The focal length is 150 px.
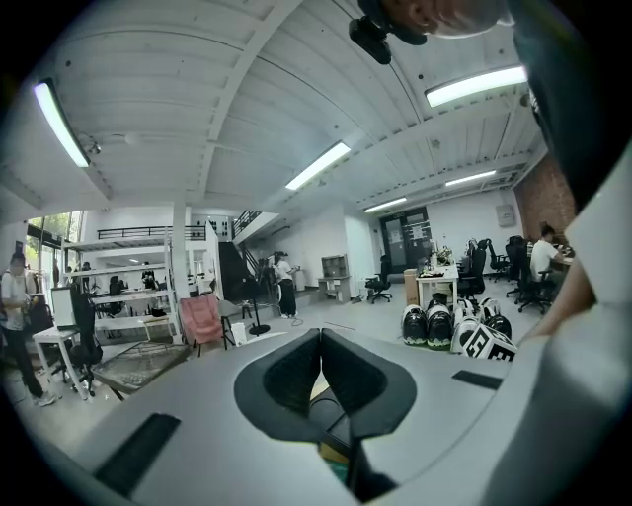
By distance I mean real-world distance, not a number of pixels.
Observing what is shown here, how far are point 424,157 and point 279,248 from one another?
5315mm

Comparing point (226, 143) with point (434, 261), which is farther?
point (434, 261)

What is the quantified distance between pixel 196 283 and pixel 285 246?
4692 millimetres

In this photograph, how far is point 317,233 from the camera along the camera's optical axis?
4.67 metres

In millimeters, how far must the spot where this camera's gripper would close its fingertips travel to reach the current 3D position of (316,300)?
4332

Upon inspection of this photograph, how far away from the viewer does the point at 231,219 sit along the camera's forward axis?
24.574 ft

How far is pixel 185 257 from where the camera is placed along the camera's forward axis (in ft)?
7.18

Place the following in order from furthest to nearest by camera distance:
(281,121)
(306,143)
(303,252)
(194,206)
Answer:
(303,252) > (194,206) > (306,143) > (281,121)

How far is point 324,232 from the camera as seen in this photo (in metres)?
4.50

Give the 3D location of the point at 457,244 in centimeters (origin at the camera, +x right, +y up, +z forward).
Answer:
(453.9, 35.7, 385.3)

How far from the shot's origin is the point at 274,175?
2.52 meters

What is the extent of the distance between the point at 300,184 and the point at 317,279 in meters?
3.18

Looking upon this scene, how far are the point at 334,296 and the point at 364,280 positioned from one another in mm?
1122

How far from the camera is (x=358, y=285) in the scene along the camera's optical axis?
13.415 feet

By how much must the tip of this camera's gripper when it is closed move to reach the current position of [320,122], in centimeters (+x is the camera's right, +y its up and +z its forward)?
(1.2, 170.4, 137.8)

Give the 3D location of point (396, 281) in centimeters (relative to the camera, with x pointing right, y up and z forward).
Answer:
(300.4, -99.5, 537.5)

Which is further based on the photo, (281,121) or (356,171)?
(356,171)

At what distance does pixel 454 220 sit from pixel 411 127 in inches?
157.75

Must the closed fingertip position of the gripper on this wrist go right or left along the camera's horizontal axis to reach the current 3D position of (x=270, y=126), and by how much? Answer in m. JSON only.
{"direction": "left", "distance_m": 0.600}

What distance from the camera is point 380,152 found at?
2.08m

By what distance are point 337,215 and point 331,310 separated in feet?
8.43

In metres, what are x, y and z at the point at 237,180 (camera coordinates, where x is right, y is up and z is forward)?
(-1.517, 1.405, 2.425)

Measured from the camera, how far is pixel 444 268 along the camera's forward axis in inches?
85.46

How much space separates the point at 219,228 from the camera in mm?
7624

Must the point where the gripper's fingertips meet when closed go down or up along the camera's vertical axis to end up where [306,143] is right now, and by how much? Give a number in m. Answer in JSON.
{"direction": "up", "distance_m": 1.655}

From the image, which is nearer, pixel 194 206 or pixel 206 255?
pixel 194 206

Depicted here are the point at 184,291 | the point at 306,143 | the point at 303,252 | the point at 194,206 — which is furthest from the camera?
the point at 303,252
